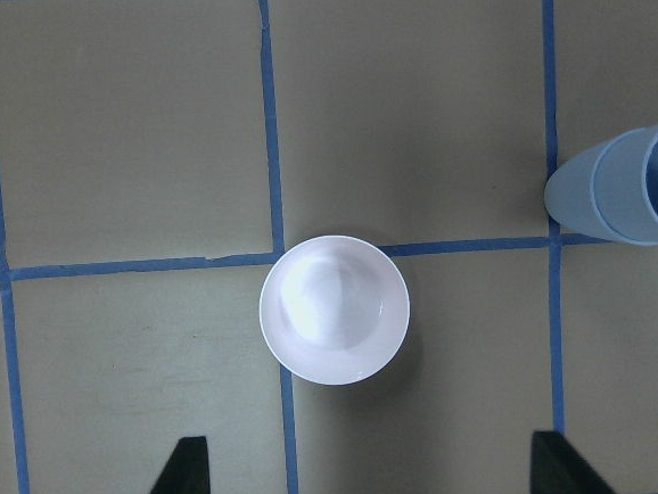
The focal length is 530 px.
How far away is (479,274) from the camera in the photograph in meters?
0.461

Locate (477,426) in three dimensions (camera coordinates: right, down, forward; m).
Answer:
(0.131, 0.159, 0.465)

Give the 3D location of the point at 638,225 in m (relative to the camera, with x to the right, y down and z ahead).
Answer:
(0.192, -0.013, 0.329)

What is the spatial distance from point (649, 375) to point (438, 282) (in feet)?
0.671

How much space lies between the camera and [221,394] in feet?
1.516

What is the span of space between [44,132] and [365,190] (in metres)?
0.280

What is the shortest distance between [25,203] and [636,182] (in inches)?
18.33

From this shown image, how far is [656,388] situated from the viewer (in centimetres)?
46.6

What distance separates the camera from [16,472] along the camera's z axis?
462mm

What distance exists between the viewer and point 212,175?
17.93 inches

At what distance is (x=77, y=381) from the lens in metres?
0.460

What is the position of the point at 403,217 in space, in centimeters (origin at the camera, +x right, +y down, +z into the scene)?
(6.5, -2.5, 45.8)

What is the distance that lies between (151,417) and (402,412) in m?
0.221

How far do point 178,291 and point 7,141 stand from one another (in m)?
0.195

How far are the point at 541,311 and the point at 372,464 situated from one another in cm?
20.1

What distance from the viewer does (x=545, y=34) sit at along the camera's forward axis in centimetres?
45.4

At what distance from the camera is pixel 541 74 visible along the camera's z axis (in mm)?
455

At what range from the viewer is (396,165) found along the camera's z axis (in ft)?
1.498
